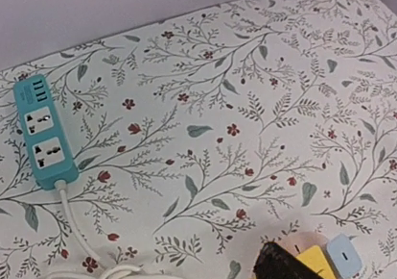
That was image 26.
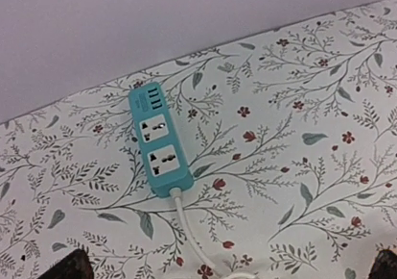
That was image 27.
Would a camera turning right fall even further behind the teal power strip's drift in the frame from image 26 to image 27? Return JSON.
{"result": "no"}

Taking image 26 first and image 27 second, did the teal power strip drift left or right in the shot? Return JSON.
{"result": "right"}

